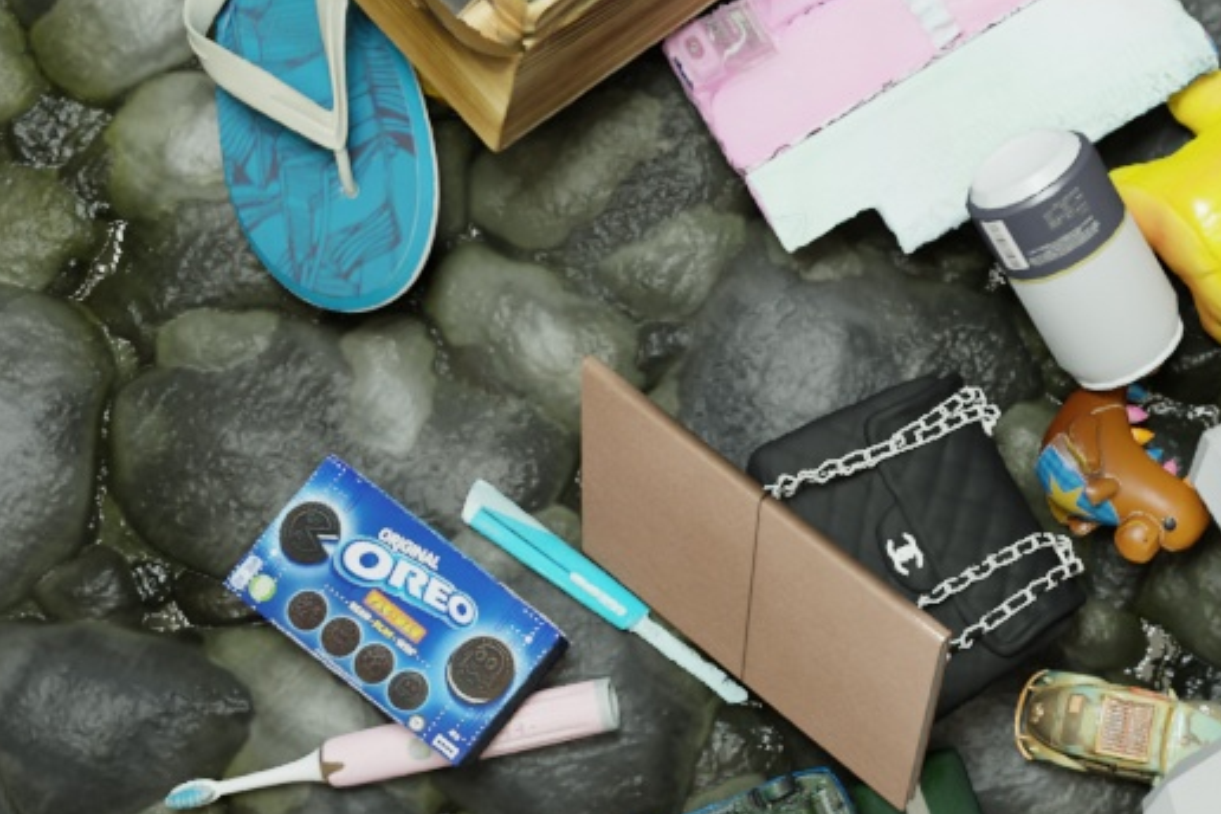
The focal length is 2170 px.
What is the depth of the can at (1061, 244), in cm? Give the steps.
Endpoints: (1010, 140), (1146, 377)
True size ≈ 12.7 cm
Size in the image = √((1146 − 1010)² + (377 − 140)²) = 273 px
Distance from the camera = focal length × true size ÷ size in the image = 2170 × 12.7 ÷ 273 = 100.9 cm
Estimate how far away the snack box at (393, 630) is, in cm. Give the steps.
Endpoints: (274, 517), (515, 705)
True size ≈ 14.6 cm
Size in the image = √((515 − 274)² + (705 − 517)²) = 306 px
Distance from the camera = focal length × true size ÷ size in the image = 2170 × 14.6 ÷ 306 = 103.5 cm
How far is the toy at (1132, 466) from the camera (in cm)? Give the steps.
Endpoints: (1073, 392), (1176, 552)
True size ≈ 9.2 cm
Size in the image = √((1176 − 1073)² + (552 − 392)²) = 190 px
Distance from the camera = focal length × true size ÷ size in the image = 2170 × 9.2 ÷ 190 = 105.1 cm
